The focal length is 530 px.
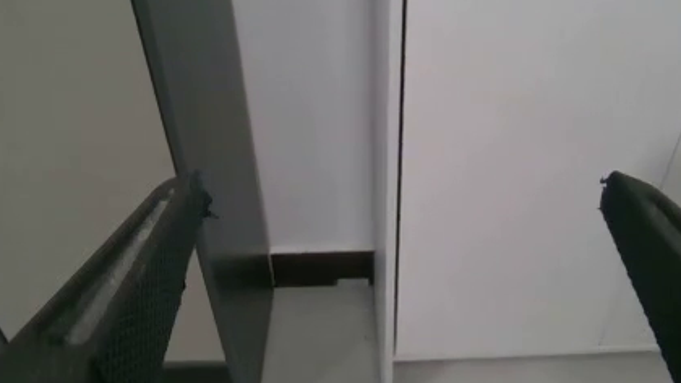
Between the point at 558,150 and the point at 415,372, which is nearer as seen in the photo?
the point at 558,150

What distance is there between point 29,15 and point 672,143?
1.986 ft

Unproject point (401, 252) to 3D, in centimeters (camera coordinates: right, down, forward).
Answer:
(7.0, 7.0, 60.1)

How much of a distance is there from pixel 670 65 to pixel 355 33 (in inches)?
16.51

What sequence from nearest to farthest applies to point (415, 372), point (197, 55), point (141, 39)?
point (141, 39)
point (197, 55)
point (415, 372)

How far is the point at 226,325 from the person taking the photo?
667 mm

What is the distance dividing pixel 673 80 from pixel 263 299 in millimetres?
676

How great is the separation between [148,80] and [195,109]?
0.294 ft

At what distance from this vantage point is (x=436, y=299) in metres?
0.644

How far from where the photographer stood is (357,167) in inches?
35.16

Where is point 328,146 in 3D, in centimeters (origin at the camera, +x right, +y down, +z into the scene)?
(-1.9, -7.3, 87.3)

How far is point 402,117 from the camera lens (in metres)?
0.503

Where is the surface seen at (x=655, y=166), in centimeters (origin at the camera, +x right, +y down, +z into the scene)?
(33.4, -2.7, 54.2)

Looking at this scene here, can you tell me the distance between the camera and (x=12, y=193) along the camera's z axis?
545mm

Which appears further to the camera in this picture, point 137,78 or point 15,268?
point 15,268

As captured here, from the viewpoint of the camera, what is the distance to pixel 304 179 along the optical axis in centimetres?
91.0

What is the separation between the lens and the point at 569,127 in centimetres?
51.2

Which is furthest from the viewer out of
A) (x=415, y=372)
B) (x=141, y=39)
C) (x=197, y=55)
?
(x=415, y=372)

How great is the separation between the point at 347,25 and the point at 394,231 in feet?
1.097

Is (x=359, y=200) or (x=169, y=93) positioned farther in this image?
(x=359, y=200)

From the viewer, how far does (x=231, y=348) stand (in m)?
0.694

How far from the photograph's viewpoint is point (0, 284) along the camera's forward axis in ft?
2.035

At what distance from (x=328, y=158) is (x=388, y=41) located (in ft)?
1.433
